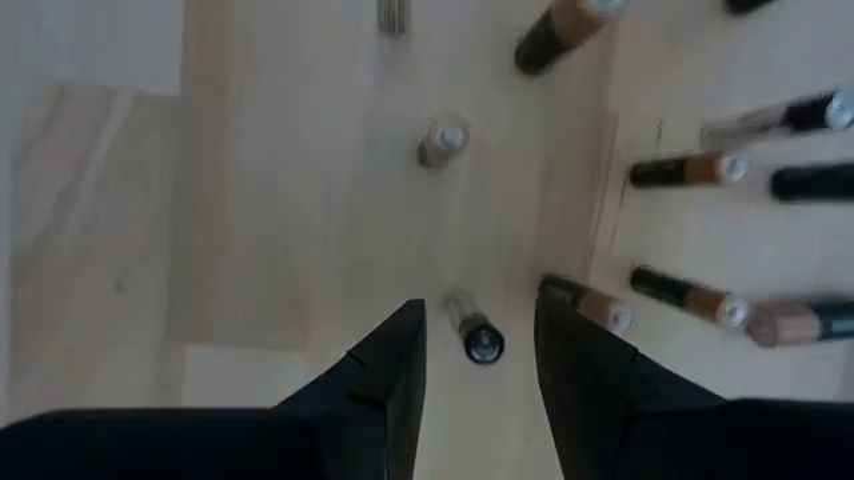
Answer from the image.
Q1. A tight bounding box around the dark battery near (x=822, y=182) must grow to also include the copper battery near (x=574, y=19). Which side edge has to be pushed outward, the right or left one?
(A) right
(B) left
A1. (B)

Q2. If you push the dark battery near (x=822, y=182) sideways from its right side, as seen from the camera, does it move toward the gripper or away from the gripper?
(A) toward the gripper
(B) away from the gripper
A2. (A)

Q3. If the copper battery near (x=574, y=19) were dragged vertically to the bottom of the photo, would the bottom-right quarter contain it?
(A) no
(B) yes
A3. (B)

